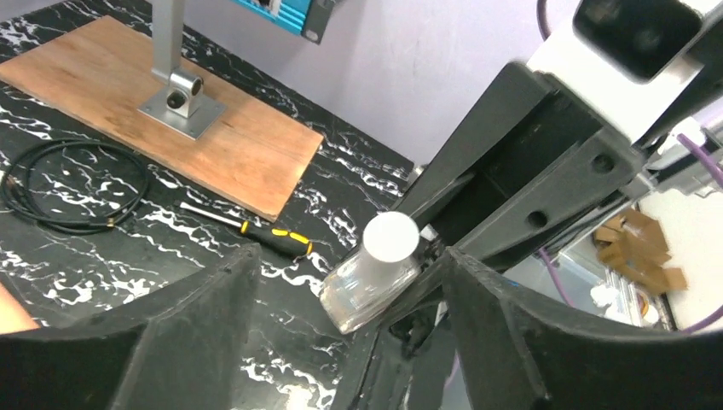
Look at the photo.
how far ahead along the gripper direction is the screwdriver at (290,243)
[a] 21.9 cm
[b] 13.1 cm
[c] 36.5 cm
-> [a] 21.9 cm
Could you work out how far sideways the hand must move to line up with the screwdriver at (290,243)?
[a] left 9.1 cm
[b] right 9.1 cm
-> [a] left 9.1 cm
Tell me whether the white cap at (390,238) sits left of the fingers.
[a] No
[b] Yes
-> [a] No
